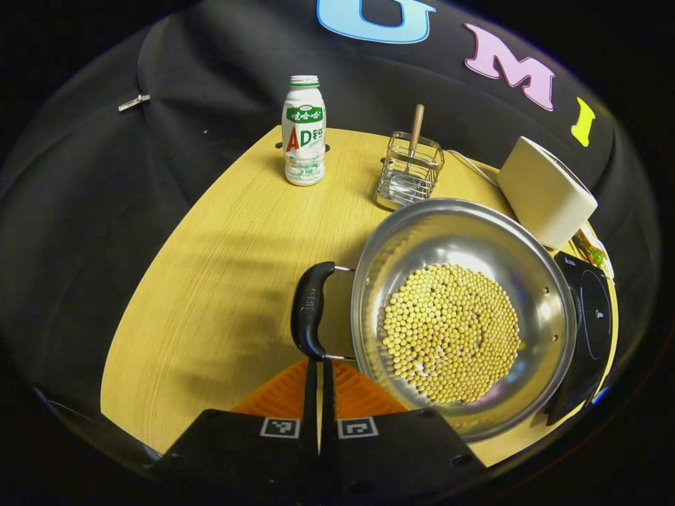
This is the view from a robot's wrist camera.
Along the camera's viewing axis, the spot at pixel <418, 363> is 18 centimeters out.
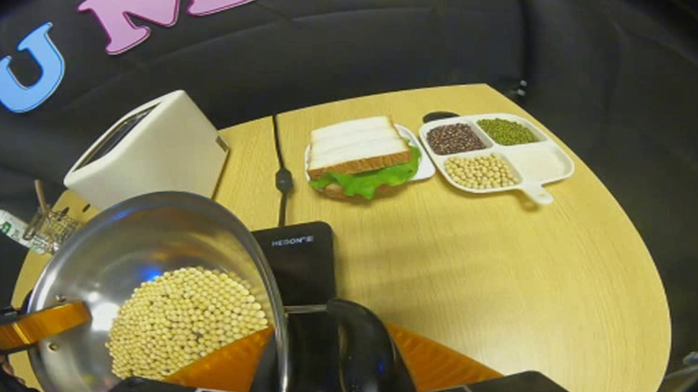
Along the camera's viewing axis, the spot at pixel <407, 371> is 8 centimeters out.
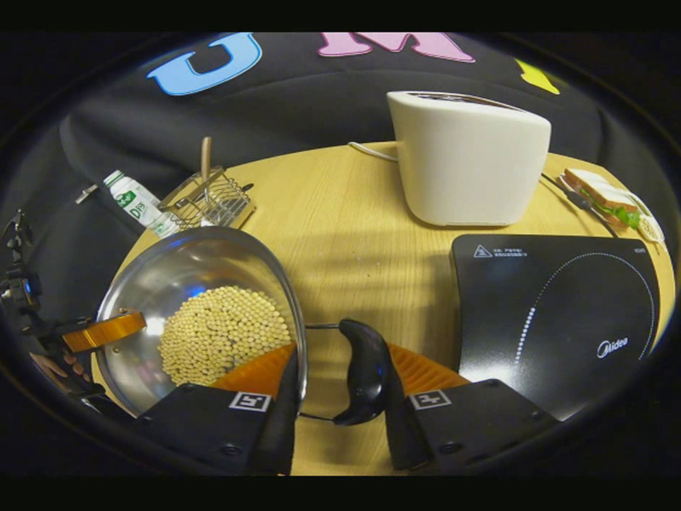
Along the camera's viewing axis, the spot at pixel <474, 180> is 15 centimeters out.
